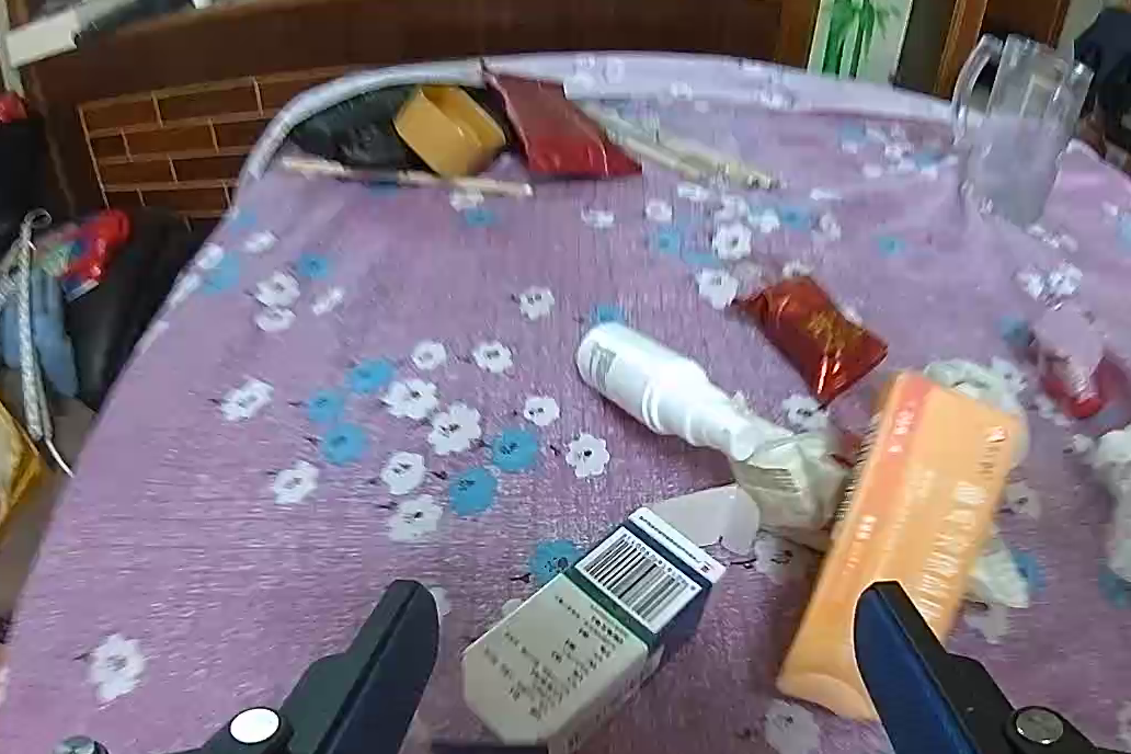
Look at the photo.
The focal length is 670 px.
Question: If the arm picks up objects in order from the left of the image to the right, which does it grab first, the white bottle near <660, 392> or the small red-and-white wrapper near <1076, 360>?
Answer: the white bottle

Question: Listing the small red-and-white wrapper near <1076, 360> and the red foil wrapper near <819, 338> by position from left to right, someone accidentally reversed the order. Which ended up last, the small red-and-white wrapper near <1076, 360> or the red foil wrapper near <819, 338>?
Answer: the red foil wrapper

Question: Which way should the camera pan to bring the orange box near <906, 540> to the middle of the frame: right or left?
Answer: right

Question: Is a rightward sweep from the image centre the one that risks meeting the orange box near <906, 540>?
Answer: yes

